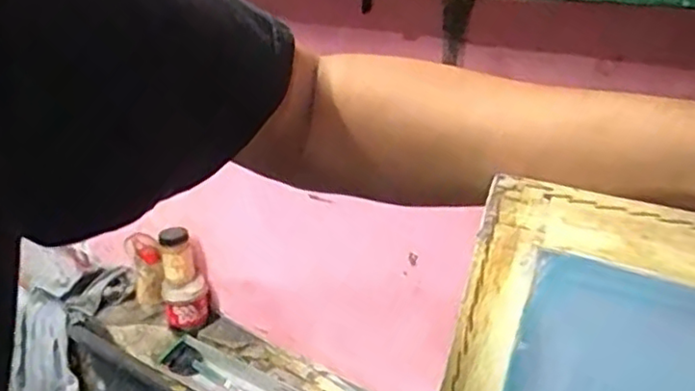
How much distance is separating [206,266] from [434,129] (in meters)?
0.89

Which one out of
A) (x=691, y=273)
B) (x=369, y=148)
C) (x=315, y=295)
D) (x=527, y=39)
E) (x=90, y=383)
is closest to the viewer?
(x=691, y=273)

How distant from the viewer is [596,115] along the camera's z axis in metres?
0.29

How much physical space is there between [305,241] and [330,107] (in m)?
0.66

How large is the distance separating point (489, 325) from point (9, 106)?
0.22 m

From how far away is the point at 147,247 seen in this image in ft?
3.90

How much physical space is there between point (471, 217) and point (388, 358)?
294mm

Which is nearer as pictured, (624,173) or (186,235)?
(624,173)

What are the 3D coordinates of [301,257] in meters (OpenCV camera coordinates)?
(-0.071, 0.097, 1.023)

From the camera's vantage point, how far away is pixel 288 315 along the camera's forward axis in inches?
41.89

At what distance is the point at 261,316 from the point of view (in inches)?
43.35

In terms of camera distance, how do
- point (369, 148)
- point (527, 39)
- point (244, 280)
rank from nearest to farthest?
point (369, 148) < point (527, 39) < point (244, 280)

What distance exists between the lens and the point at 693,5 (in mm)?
472

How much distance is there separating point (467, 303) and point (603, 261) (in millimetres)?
63

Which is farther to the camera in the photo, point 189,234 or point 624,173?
point 189,234

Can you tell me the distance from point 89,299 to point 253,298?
0.32 meters

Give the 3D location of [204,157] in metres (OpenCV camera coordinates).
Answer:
(-0.068, -0.018, 0.313)

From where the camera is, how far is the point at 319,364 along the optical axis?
1.02m

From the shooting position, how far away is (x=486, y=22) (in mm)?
686

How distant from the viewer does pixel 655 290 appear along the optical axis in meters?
0.27

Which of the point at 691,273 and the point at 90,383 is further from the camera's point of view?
the point at 90,383

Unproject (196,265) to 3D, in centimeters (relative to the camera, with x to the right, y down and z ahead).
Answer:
(-26.6, 12.3, 115.6)

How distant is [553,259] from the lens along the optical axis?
290mm
